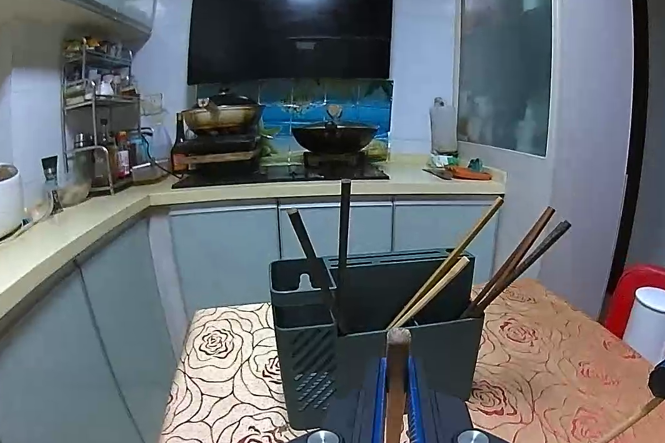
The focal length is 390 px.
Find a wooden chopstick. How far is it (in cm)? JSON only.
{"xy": [539, 226], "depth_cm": 36.6}
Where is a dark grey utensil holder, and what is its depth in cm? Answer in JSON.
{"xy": [323, 364], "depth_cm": 35.0}
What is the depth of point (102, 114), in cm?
106.0
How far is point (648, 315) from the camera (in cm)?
72.7
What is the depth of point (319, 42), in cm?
133.7
